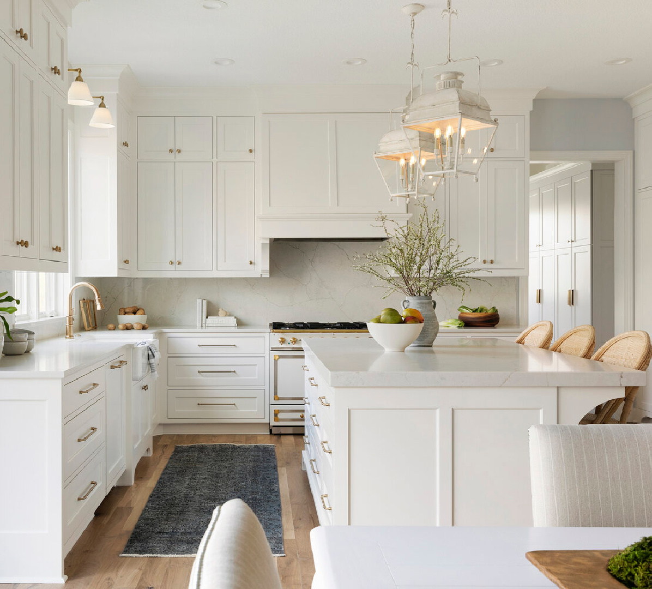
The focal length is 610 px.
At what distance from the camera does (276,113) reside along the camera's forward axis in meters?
4.82

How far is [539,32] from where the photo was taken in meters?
3.81

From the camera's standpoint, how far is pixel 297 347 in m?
4.76

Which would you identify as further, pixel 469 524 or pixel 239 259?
pixel 239 259

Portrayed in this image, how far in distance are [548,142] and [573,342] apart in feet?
9.07

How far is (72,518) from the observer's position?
2514 mm

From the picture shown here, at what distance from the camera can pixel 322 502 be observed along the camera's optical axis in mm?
2531

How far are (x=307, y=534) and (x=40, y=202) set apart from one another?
2.04 metres

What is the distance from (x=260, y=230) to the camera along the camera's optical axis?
4.84 m

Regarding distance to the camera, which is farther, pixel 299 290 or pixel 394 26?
pixel 299 290

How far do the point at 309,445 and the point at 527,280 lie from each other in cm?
279

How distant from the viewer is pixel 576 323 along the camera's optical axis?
653 centimetres

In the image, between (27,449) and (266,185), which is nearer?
(27,449)

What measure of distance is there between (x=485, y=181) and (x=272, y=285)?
2.00 m

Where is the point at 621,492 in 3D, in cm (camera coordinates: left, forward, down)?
(-60, 124, 40)

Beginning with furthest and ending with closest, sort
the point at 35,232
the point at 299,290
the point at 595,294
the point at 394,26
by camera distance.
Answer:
the point at 595,294, the point at 299,290, the point at 394,26, the point at 35,232

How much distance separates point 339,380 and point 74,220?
319 cm

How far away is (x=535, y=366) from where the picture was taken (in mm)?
2285

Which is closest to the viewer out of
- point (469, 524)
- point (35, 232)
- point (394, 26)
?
point (469, 524)

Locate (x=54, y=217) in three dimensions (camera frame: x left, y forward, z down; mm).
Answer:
(1400, 3141, -394)

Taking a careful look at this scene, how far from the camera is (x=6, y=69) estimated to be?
8.31 feet

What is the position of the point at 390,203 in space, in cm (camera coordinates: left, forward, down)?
(-50, 480, -72)

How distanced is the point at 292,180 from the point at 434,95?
2579mm
